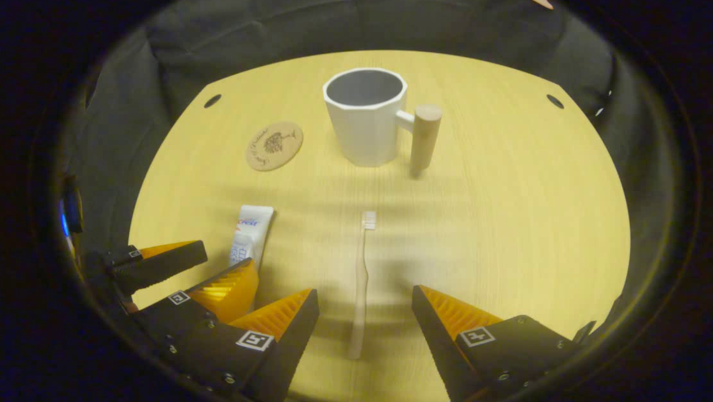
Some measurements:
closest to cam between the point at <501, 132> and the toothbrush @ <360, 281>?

the toothbrush @ <360, 281>

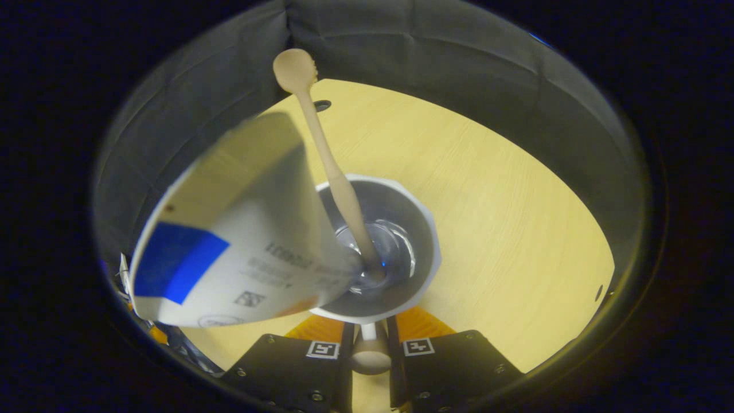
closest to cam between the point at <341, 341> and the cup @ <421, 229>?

the point at <341, 341>

